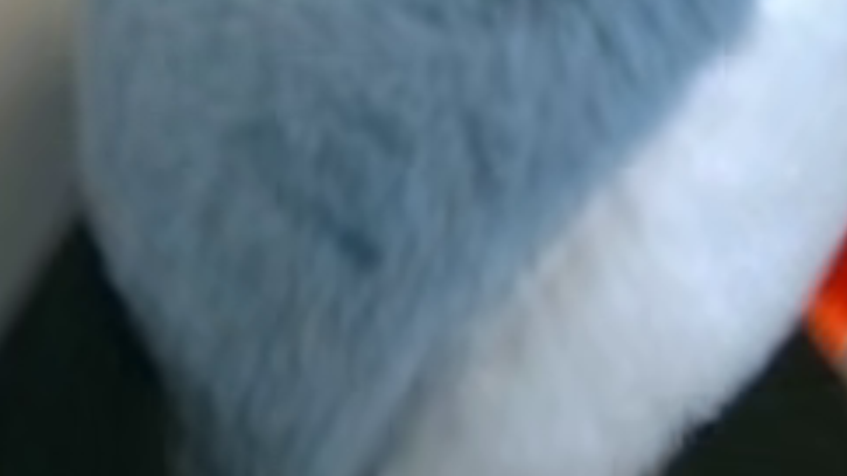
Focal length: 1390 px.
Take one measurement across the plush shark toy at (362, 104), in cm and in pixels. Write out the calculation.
Physical size ≈ 5.4 cm
Edge pixels: (83, 4), (824, 272)
Size in the image = √((824 − 83)² + (272 − 4)²) = 788 px
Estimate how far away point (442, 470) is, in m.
0.084
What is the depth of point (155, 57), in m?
0.094
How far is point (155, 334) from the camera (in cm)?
9.4
